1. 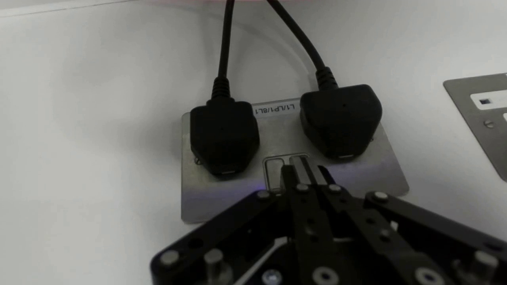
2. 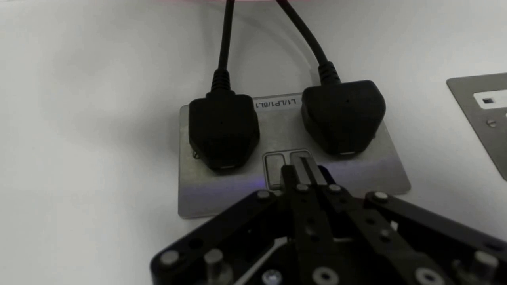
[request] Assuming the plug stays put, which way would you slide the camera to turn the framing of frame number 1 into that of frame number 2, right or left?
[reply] left
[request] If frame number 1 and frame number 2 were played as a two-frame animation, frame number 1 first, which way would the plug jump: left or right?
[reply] right
